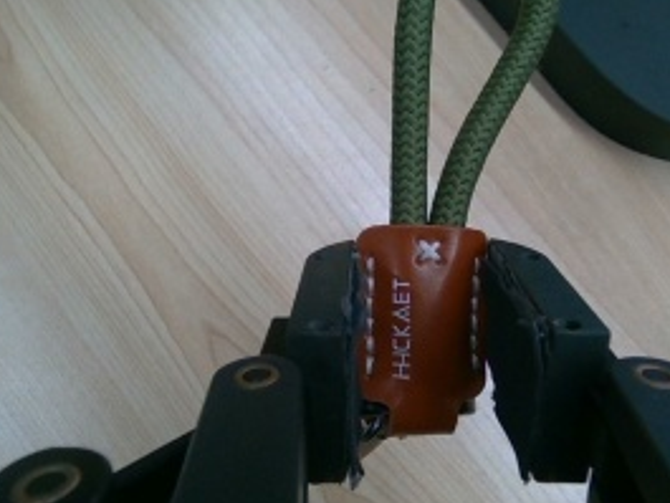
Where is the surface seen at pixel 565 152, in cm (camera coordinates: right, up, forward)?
(10.2, 4.4, 23.7)

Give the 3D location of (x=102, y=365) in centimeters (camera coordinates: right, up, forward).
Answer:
(-8.8, -4.3, 21.6)

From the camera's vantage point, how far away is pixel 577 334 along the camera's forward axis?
71mm

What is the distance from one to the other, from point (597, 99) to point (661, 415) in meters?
0.20

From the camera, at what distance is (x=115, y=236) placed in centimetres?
22.6

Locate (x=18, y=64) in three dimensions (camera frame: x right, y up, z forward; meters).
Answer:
(-0.131, 0.078, 0.239)

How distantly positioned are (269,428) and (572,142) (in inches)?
8.69

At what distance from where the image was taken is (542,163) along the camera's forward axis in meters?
0.24

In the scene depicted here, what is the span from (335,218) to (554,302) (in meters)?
0.15

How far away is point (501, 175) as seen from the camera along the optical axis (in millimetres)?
234

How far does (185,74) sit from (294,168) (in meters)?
0.06

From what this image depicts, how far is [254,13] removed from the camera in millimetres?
246

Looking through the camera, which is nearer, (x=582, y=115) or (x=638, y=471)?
(x=638, y=471)

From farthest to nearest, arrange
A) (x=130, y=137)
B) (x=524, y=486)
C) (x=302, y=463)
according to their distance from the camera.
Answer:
(x=130, y=137)
(x=524, y=486)
(x=302, y=463)

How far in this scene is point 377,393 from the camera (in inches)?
3.78

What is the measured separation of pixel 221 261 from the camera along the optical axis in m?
0.23

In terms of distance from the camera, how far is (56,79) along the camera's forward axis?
23.8cm

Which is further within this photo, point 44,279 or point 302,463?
point 44,279

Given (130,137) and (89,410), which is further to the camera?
(130,137)

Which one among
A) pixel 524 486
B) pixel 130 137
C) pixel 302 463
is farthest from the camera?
pixel 130 137

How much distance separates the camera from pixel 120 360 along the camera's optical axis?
0.710ft

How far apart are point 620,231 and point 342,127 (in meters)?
0.13
